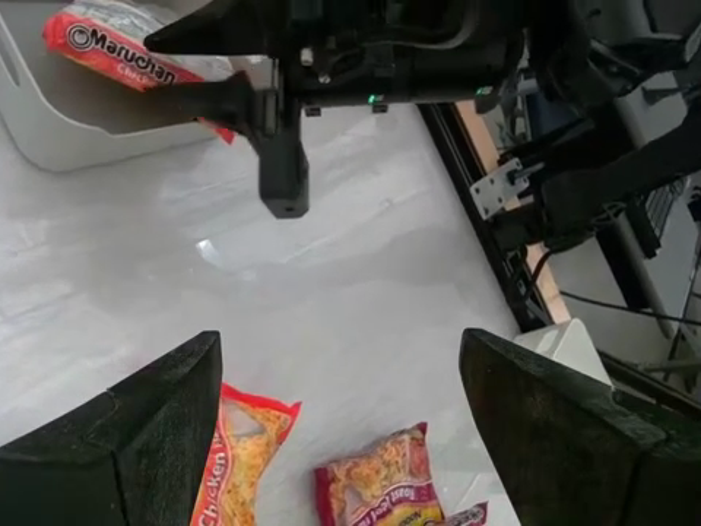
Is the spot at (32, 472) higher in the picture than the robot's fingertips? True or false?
False
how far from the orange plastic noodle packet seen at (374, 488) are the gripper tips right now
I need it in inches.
About 12.7 inches
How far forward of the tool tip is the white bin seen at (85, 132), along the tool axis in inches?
About 6.9 inches
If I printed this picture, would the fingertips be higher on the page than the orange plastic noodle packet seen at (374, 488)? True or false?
True
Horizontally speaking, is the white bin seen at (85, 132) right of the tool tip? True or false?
False
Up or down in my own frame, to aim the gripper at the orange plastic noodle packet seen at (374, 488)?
Down
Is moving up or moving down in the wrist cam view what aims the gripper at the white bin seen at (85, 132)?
Up
